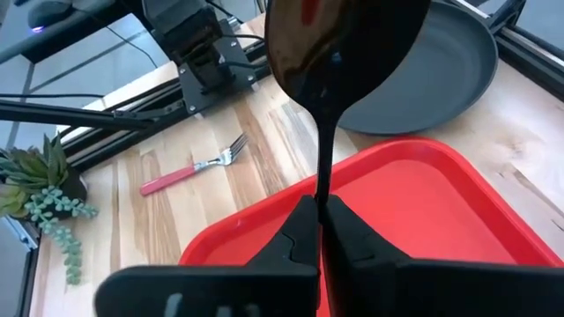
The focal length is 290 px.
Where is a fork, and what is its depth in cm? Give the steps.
Location: (224, 159)
Opposite edges: (143, 196), (244, 145)
Size in the image = sqrt((244 - 143)**2 + (196 - 145)**2) = 113 px
True size ~ 17.1 cm
Distance = focal length * true size / size in the image = 290 * 17.1 / 113 = 43.9 cm
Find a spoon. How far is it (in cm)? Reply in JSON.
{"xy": [339, 40], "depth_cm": 7.8}
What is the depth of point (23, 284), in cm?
41.1
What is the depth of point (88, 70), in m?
2.111
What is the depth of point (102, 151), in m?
0.484
